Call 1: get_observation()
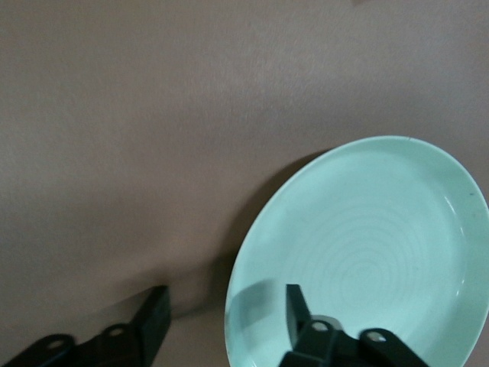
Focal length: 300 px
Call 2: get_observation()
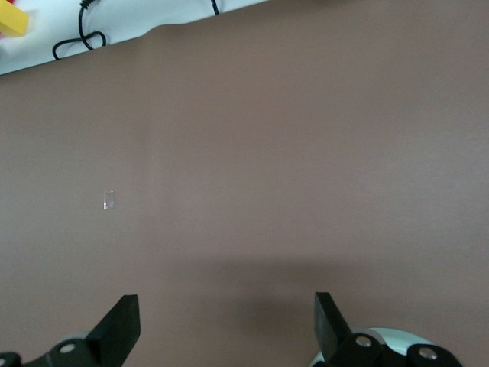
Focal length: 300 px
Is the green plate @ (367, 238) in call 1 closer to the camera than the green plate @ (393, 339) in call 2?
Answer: Yes
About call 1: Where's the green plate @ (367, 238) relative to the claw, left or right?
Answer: Right
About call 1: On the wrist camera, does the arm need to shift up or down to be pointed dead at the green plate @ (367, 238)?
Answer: Up
